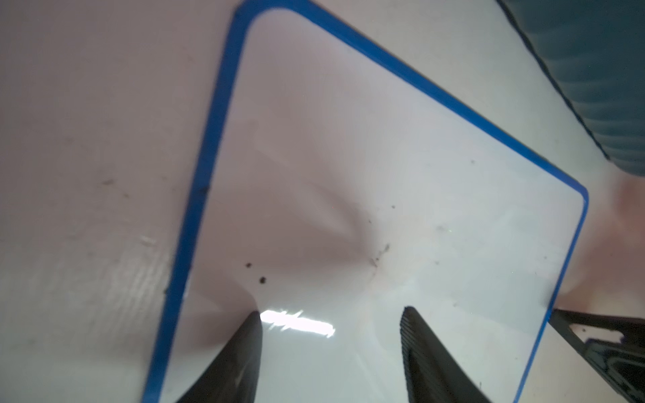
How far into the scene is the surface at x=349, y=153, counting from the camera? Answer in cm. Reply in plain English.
The depth of the surface at x=349, y=153 is 10.3 cm.
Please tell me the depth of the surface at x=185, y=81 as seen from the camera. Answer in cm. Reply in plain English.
Along the camera's viewing axis, the surface at x=185, y=81 is 7.5 cm out.
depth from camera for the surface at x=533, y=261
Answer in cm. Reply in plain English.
Along the camera's viewing axis, the surface at x=533, y=261 is 18.3 cm out.
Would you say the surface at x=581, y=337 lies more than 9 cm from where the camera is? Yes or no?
Yes.
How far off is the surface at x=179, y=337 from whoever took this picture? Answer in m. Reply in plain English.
From the viewpoint of this photo, the surface at x=179, y=337 is 0.089 m away.
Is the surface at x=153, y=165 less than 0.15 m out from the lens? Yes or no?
Yes.
